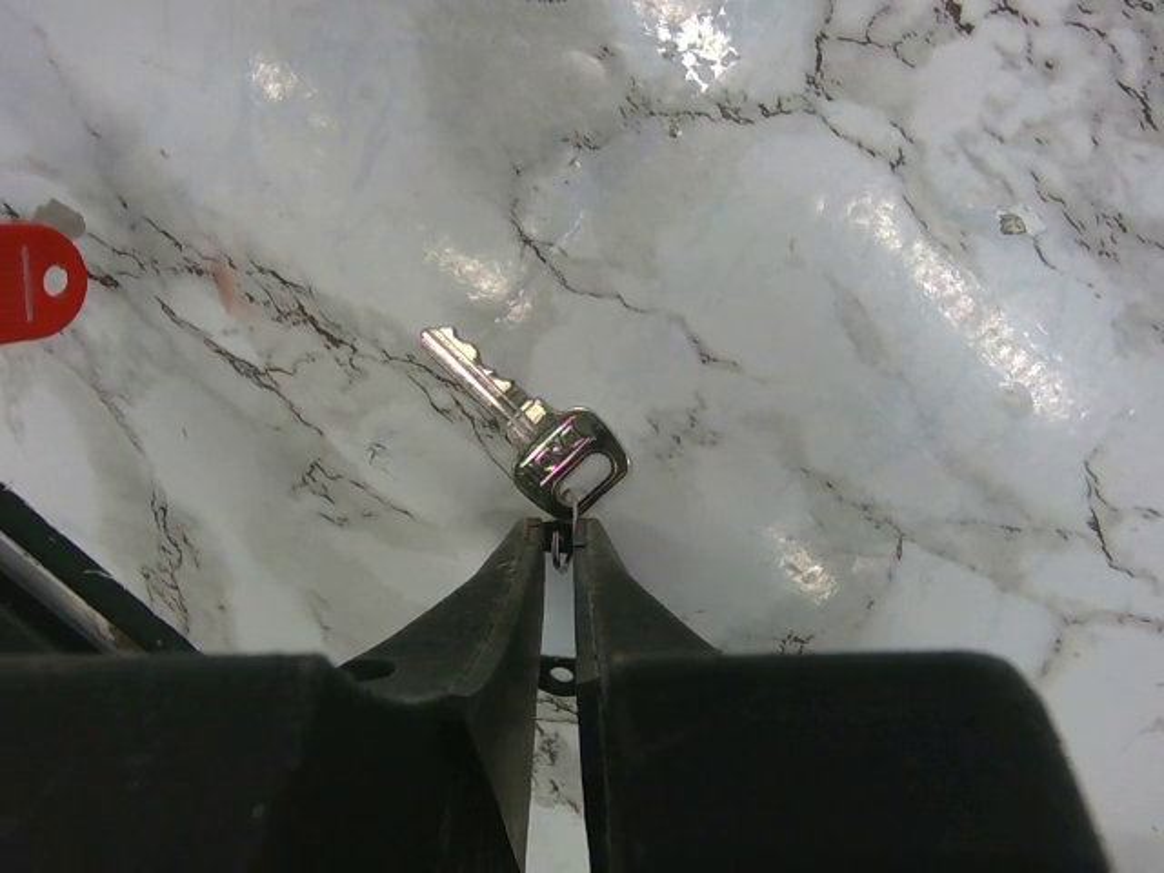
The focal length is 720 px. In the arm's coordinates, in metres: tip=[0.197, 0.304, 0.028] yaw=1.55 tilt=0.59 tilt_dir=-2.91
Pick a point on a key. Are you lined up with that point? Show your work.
Key: at (551, 437)
Spot straight below the gripper: (569, 509)
Error right in the picture ≈ -0.004 m
Error up in the picture ≈ 0.017 m
Picture right, in the arm's axes = (cos(yaw), sin(yaw)) = (cos(1.55), sin(1.55)) = (0.021, 1.000)
Picture up, in the arm's axes = (-sin(yaw), cos(yaw)) = (-1.000, 0.021)
Move = error right * picture right + error up * picture up = -0.004 * (0.021, 1.000) + 0.017 * (-1.000, 0.021) = (-0.017, -0.004) m
Goal = tip + move = (0.197, 0.304) + (-0.017, -0.004) = (0.180, 0.300) m
Length of the move = sqrt((-0.017)^2 + (-0.004)^2) = 0.017 m
Lined up (within 0.02 m)? 0.017 < 0.02, so yes
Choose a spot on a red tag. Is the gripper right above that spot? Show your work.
Red tag: at (42, 268)
Spot straight below the gripper: (569, 509)
Error right in the picture ≈ -0.107 m
Error up in the picture ≈ 0.054 m
Picture right, in the arm's axes = (cos(yaw), sin(yaw)) = (cos(1.55), sin(1.55)) = (0.021, 1.000)
Picture up, in the arm's axes = (-sin(yaw), cos(yaw)) = (-1.000, 0.021)
Move = error right * picture right + error up * picture up = -0.107 * (0.021, 1.000) + 0.054 * (-1.000, 0.021) = (-0.056, -0.106) m
Goal = tip + move = (0.197, 0.304) + (-0.056, -0.106) = (0.141, 0.198) m
Length of the move = sqrt((-0.056)^2 + (-0.106)^2) = 0.120 m
Lined up (within 0.02 m)? 0.120 >= 0.02, so no
